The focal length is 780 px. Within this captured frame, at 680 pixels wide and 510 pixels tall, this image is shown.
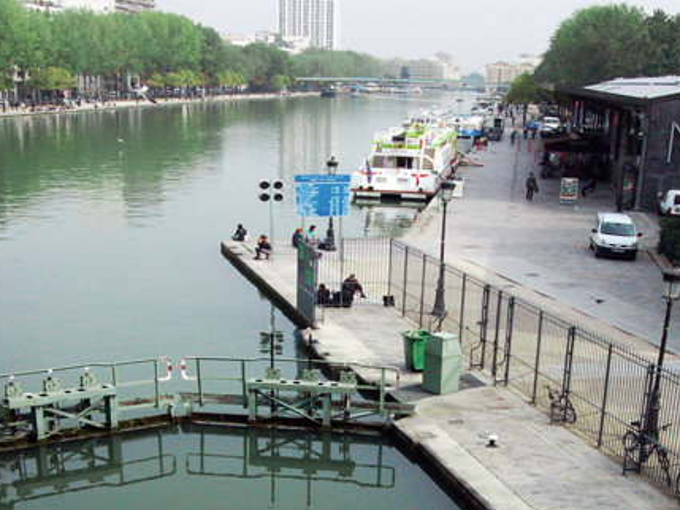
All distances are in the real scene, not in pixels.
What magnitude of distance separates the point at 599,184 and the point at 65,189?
35.9 metres

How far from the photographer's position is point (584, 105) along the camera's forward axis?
75.2 meters

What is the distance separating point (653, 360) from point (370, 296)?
8647mm

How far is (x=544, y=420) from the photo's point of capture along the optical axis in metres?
15.3

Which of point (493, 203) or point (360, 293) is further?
point (493, 203)

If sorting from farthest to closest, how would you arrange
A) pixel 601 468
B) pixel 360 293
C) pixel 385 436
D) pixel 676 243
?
1. pixel 676 243
2. pixel 360 293
3. pixel 385 436
4. pixel 601 468

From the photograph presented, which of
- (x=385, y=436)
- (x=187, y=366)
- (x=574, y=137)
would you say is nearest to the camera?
(x=385, y=436)

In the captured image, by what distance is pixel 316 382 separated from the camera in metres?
16.1

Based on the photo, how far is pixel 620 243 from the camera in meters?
29.9

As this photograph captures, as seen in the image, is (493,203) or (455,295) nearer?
(455,295)

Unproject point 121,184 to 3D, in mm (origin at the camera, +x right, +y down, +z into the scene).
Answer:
(-14516, -4685, 51347)

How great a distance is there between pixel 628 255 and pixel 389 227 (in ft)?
46.1

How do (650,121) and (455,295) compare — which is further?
(650,121)

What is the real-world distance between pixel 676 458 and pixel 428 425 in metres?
4.44

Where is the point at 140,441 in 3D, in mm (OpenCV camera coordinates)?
(-4128, 3848, 16093)

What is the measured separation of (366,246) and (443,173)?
2449 cm

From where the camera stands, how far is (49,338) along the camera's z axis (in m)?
21.7

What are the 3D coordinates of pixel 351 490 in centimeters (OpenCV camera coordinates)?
(21, 443, 1469)

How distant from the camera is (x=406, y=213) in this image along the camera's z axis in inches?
1821

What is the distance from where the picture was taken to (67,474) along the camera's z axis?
49.3ft

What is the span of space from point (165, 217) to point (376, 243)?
14914mm

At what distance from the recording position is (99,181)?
172 ft

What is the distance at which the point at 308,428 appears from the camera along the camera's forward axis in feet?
54.2
